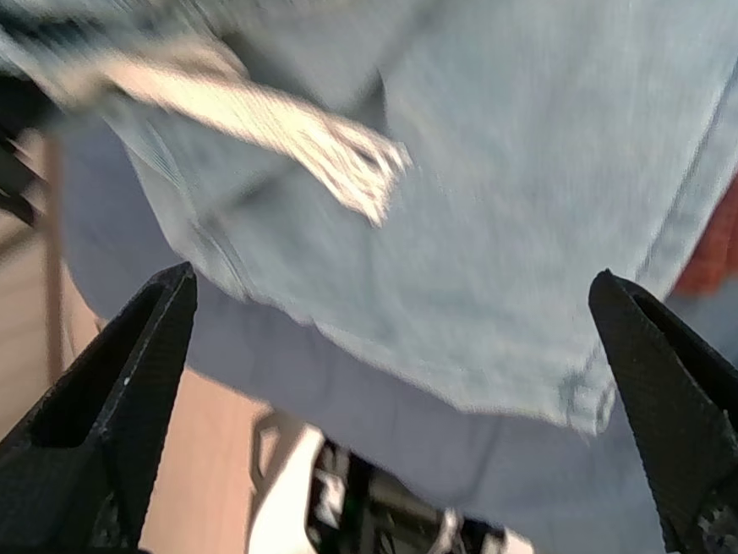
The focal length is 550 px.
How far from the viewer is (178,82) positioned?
0.268 meters

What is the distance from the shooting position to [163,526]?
5.242 feet

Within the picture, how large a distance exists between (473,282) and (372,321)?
0.205ft

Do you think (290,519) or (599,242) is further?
(290,519)

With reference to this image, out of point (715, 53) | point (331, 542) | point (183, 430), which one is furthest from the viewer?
point (183, 430)

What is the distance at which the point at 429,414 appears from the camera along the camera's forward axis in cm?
35.1

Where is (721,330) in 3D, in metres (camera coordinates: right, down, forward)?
(0.191, 0.029, 0.298)

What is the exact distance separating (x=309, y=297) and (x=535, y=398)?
0.144 m

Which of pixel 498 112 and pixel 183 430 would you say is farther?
pixel 183 430

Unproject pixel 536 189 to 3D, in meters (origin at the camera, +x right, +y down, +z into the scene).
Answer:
(0.081, -0.042, 0.267)

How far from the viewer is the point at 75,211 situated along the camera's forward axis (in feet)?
1.546

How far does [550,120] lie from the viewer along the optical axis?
25.1 centimetres

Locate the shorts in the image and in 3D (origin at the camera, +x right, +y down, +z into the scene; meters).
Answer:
(527, 192), at (0.077, -0.041, 0.269)

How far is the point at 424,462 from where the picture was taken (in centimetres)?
36.5

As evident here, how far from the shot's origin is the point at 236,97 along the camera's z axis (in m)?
0.275

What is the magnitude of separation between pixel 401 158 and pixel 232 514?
143.1 centimetres

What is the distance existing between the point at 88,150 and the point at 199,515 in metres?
1.363

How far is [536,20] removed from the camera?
24.3 centimetres
